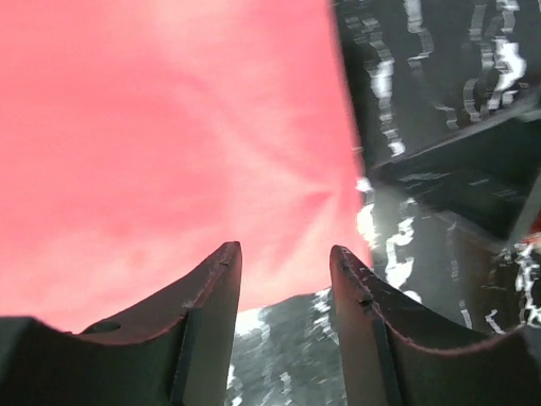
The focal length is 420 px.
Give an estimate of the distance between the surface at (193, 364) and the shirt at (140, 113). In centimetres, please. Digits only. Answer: 19
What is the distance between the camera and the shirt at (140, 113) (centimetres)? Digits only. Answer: 24
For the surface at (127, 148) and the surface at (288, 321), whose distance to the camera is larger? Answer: surface at (288, 321)
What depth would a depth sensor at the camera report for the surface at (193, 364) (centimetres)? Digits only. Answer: 8
